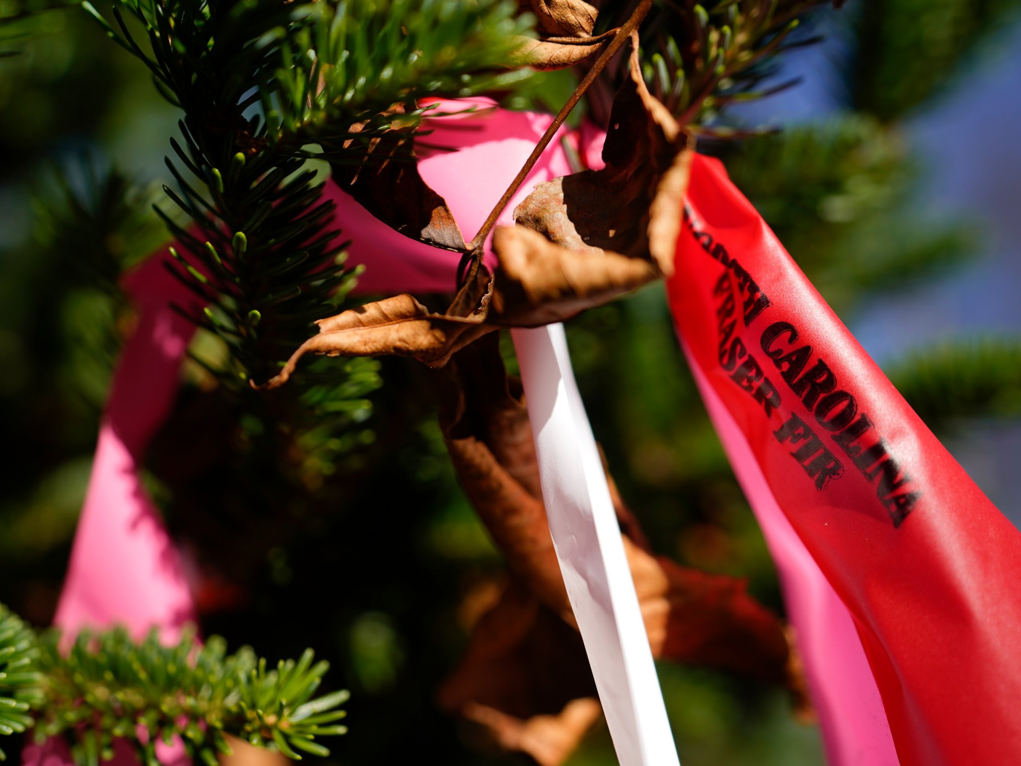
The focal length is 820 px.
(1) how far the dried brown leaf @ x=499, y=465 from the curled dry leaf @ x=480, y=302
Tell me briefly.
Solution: Roughly 4.0 centimeters.
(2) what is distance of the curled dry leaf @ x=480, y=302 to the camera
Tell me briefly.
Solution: I'd say 13.0 centimeters.
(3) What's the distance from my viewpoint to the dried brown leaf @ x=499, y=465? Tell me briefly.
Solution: Looks like 15.7 centimeters.
